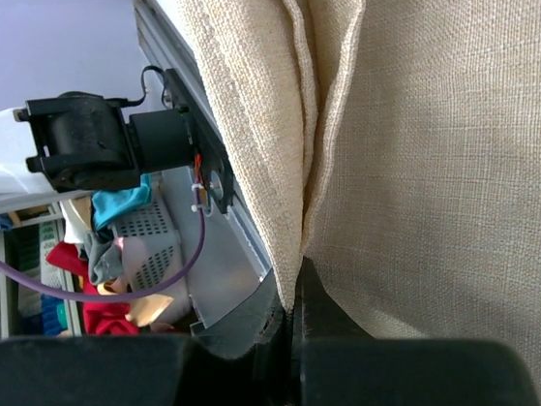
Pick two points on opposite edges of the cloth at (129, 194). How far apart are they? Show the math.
Physical size ≈ 10.5 cm
Endpoints: (94, 212), (149, 185)
Size in the image = √((149 - 94)² + (212 - 185)²) = 61 px
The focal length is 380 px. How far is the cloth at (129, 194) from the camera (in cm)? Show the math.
Depth = focal length × physical size / size in the image = 380 × 10.5 / 61 = 65.4 cm
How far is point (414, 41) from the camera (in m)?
0.11
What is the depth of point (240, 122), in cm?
9.8
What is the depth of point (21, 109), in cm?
32.8
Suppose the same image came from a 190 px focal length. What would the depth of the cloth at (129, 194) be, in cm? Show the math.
Depth = focal length × physical size / size in the image = 190 × 10.5 / 61 = 32.7 cm
